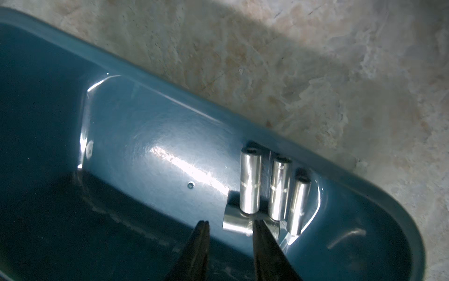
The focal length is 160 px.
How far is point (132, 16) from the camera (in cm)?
11.2
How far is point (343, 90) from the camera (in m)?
0.11
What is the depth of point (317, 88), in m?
0.11
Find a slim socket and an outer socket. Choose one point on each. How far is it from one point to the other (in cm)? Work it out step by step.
Slim socket: at (298, 202), depth ≈ 12.6 cm
Outer socket: at (251, 154), depth ≈ 11.9 cm
Offset in the image plane ≈ 5.3 cm
Depth offset = 12.6 − 11.9 = 0.7 cm
Distance = √(offset in the image plane² + depth offset²) = √(5.3² + 0.7²) = 5.3 cm
